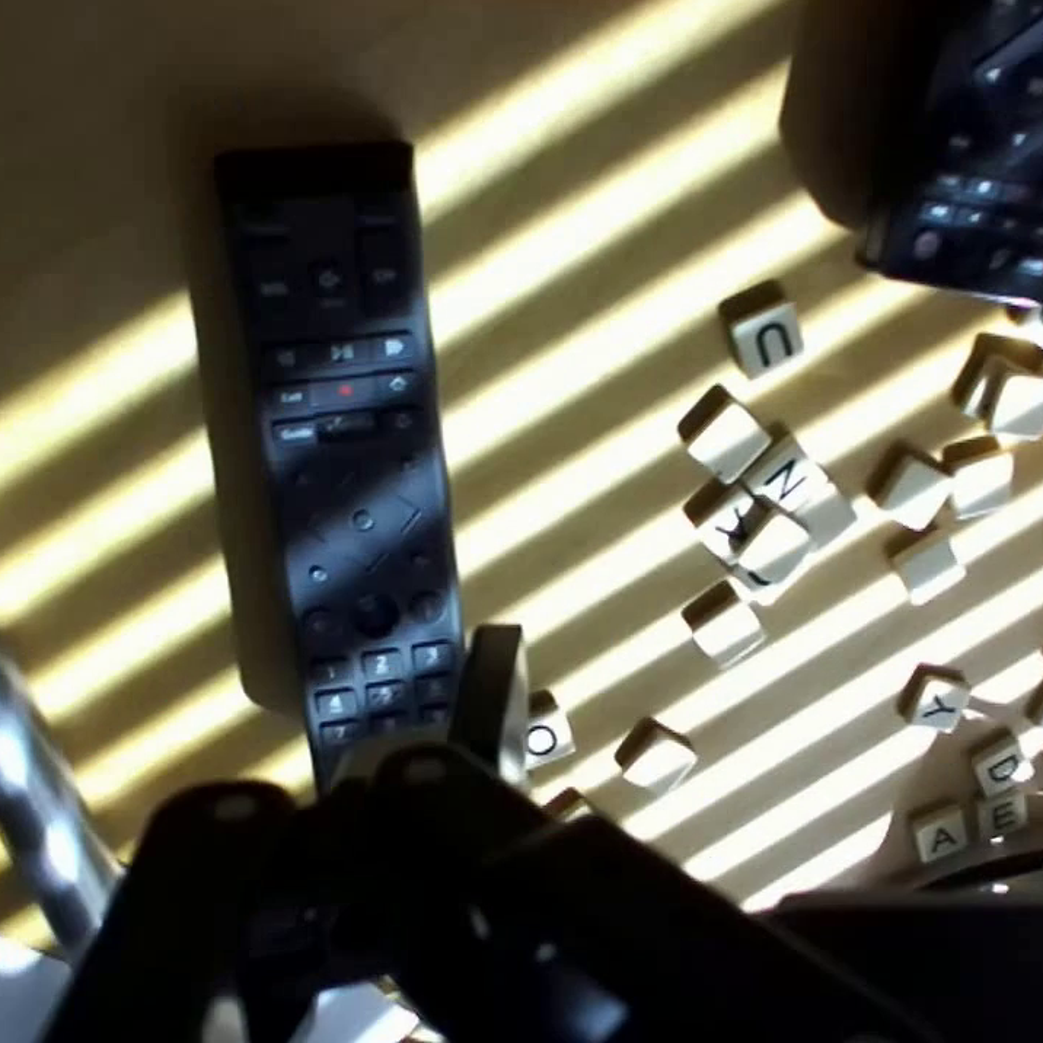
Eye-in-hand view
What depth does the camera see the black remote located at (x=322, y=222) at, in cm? ~24.2cm
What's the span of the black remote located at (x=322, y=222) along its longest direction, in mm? ~151mm
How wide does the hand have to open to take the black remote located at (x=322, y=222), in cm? ~4.2cm
